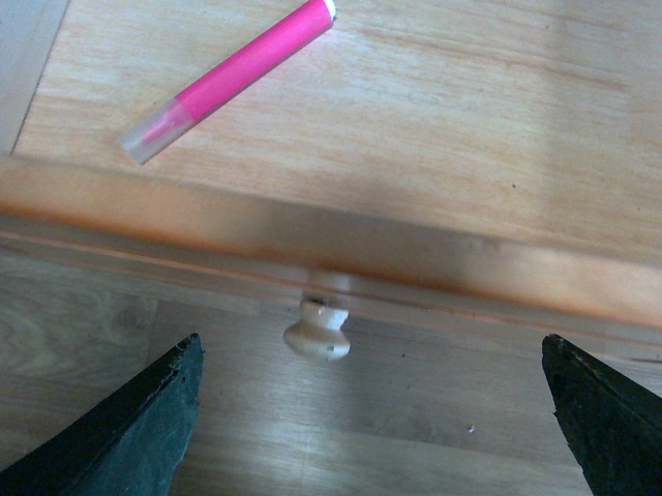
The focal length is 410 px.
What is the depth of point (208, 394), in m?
0.47
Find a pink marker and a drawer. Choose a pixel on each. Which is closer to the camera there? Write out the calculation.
Pink marker: pixel (229, 82), depth ≈ 20.4 cm
Drawer: pixel (414, 253), depth ≈ 8.8 cm
Depths: 8.8 < 20.4
Closer: drawer
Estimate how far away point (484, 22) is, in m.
0.23
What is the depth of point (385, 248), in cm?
8.8
